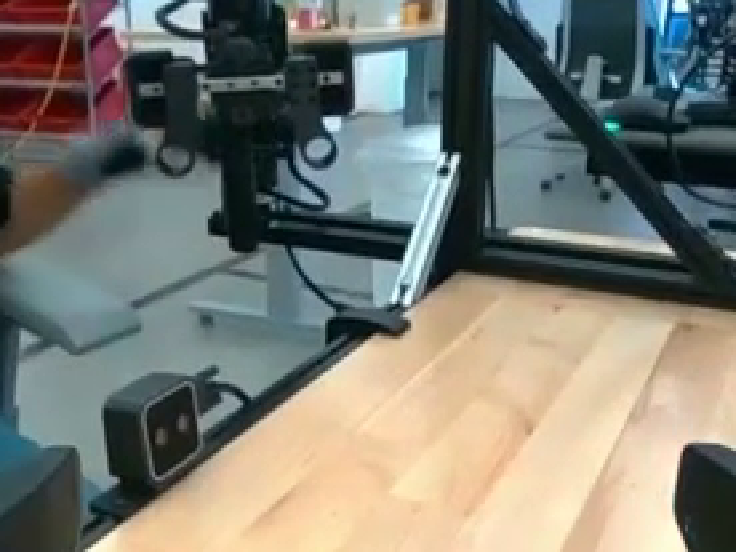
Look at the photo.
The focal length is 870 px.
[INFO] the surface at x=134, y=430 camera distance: 41.8 centimetres
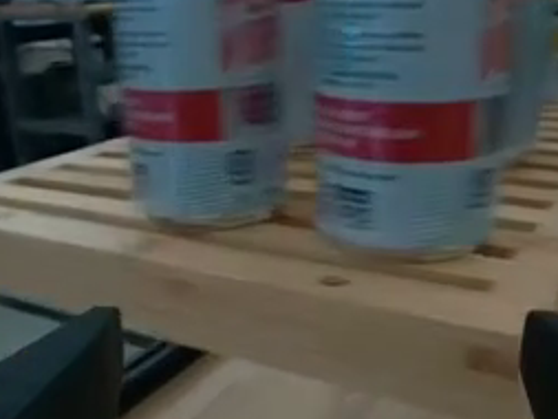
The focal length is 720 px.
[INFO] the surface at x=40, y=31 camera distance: 407.7 centimetres
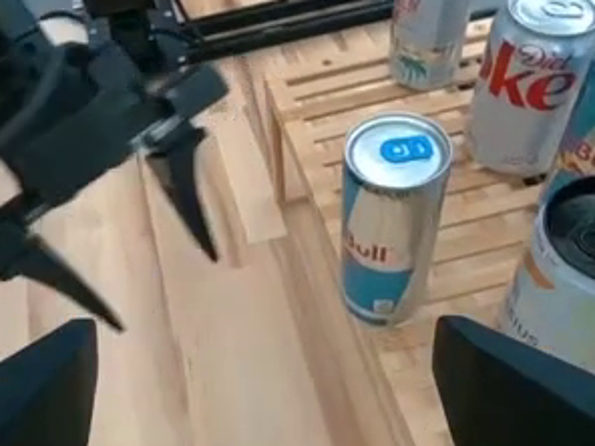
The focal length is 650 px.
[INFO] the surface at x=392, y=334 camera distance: 41.8 centimetres
